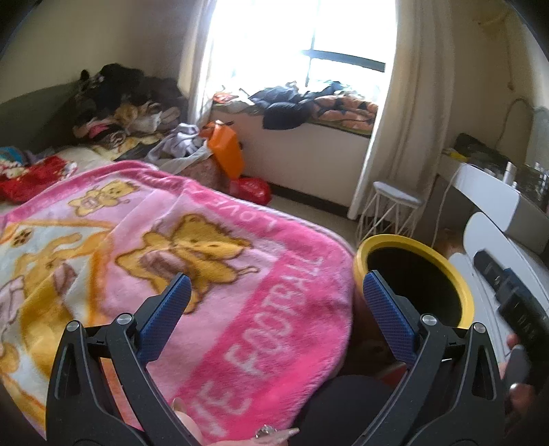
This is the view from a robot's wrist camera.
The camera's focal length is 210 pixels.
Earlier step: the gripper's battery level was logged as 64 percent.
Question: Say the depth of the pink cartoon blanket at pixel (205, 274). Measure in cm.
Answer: The distance between the lens and the pink cartoon blanket at pixel (205, 274) is 28.1 centimetres.

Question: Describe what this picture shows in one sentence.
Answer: A gripper's blue-tipped fingers are in front of a bed with a patterned blanket, with a yellow-rimmed tub, a stool, curtains and piles of clothes around it.

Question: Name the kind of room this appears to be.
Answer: It appears to be a cluttered bedroom.

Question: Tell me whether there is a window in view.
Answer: Yes, there is.

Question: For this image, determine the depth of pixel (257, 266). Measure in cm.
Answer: Pixel (257, 266) is at a depth of 32.1 centimetres.

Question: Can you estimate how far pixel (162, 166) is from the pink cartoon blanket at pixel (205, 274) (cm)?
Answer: The direct distance between the pink cartoon blanket at pixel (205, 274) and pixel (162, 166) works out to 126.3 centimetres.

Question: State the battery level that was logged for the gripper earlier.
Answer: The logged battery level was 64 percent.

